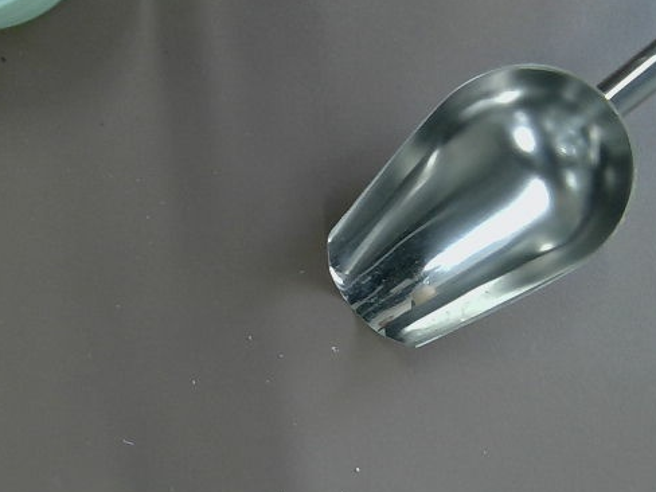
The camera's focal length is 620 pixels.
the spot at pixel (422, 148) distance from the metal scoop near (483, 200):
38 mm.
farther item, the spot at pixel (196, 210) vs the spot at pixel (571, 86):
The spot at pixel (196, 210).
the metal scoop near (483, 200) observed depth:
298 mm.
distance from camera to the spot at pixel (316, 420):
318 mm.
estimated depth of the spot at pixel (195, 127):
328 mm.
